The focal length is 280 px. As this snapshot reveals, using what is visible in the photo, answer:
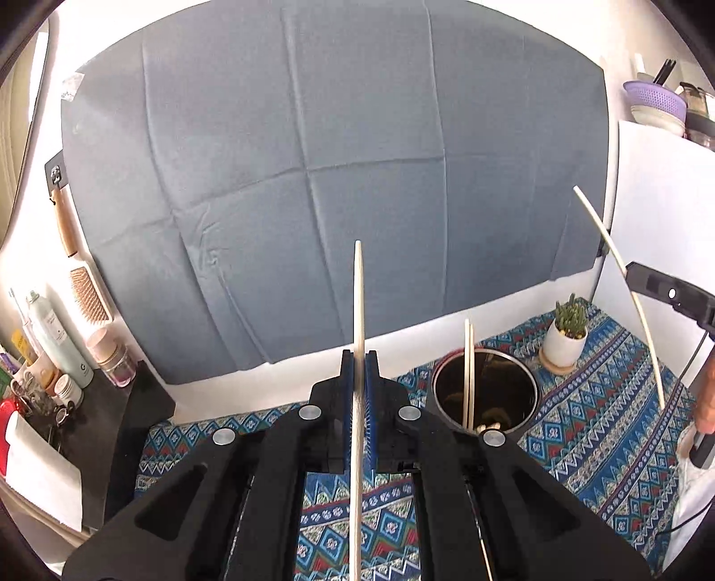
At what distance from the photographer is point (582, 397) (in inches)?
12.27

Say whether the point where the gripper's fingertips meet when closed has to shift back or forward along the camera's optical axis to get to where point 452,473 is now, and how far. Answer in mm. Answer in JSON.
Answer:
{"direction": "back", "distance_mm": 77}

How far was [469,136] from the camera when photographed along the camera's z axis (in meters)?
0.356

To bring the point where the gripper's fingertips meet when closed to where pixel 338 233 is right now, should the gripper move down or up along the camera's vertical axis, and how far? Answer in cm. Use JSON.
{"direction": "up", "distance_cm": 11.7}

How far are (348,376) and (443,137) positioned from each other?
385 millimetres

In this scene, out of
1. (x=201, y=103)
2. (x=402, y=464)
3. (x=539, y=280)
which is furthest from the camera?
(x=539, y=280)

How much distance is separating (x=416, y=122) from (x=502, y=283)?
373 millimetres

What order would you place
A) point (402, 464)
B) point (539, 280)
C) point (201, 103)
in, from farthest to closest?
point (539, 280) > point (201, 103) > point (402, 464)

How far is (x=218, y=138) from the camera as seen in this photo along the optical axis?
27.9 centimetres

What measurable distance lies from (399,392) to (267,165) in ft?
1.063

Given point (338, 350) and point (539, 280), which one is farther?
point (539, 280)

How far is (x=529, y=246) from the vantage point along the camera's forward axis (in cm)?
49.7

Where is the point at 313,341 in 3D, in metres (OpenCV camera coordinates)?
(-0.076, 0.087, 0.473)

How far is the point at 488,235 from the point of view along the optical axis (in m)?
0.454

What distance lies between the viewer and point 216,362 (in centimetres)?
44.3

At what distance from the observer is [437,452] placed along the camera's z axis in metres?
0.062

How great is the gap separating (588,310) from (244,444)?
2.350 ft

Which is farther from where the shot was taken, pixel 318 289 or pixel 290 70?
pixel 318 289

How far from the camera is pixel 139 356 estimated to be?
0.392 meters

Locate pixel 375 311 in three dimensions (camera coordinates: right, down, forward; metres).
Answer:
(0.033, 0.035, 0.475)

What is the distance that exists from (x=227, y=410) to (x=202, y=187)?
17.04 inches

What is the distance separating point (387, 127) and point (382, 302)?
0.281m

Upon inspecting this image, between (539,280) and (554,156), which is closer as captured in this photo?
(554,156)

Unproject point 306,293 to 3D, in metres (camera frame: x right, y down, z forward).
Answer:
(-0.077, 0.003, 0.420)

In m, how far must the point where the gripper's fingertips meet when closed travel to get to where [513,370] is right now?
0.189

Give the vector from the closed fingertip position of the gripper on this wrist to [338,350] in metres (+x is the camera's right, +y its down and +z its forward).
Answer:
(-0.033, 0.072, 0.366)

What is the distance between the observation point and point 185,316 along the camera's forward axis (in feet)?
1.262
